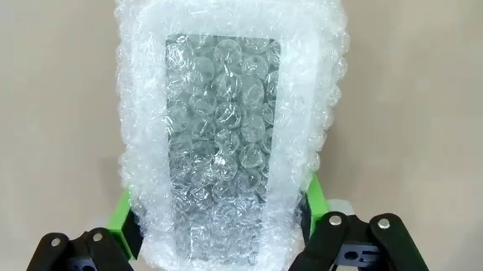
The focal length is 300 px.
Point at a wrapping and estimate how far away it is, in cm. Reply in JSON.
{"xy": [233, 64], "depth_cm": 10.1}
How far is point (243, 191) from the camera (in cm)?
11.3
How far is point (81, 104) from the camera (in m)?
0.18
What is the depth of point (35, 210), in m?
0.20
